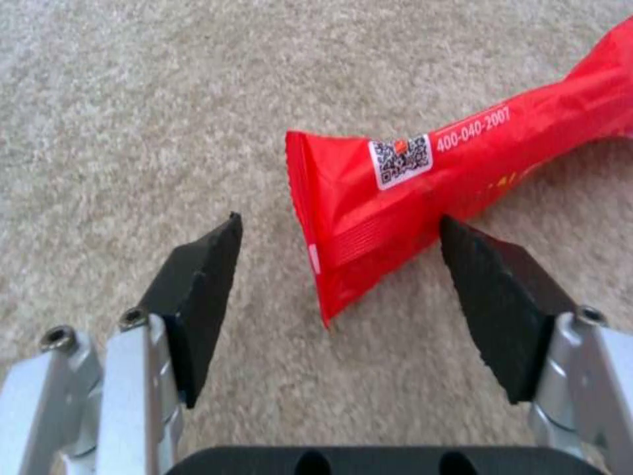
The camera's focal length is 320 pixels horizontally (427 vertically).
Given point x=546, y=50 and the long red wrapper at x=409, y=191, return the one closer to the camera.
=> the long red wrapper at x=409, y=191
How much distance separates the camera from point x=61, y=209?
=> roughly 146 mm
Does point x=369, y=130 sit beyond the 90 mm mark from the camera?
=> yes
Point x=295, y=103 or point x=221, y=276, farther from camera?
=> point x=295, y=103
From the camera, how far is point x=376, y=287?
=> roughly 136 mm
